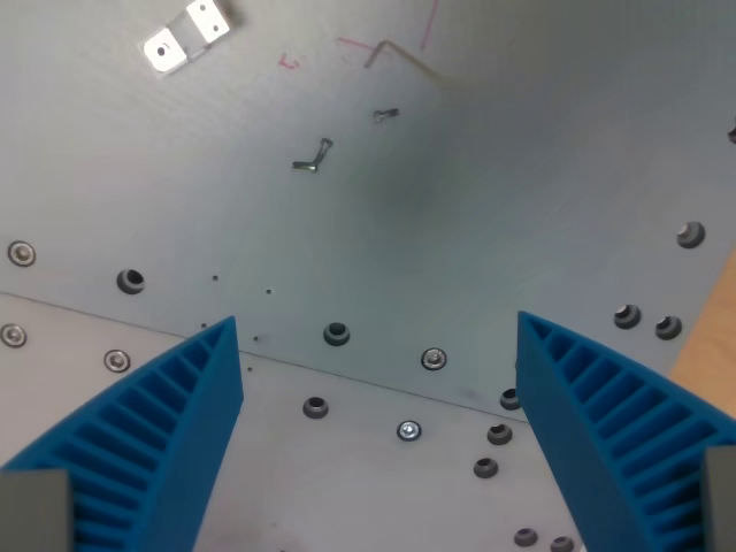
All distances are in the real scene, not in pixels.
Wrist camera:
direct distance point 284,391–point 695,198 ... 0.30 metres
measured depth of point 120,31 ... 0.40 metres
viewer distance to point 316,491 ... 0.52 metres
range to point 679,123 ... 0.43 metres
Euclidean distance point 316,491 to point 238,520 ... 0.06 metres
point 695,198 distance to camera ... 0.44 metres
